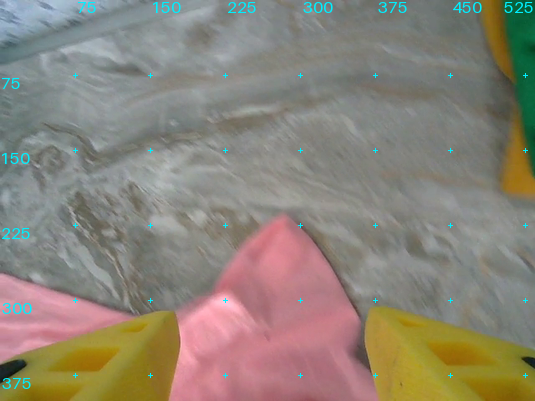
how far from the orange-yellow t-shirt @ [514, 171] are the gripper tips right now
approximately 0.164 m

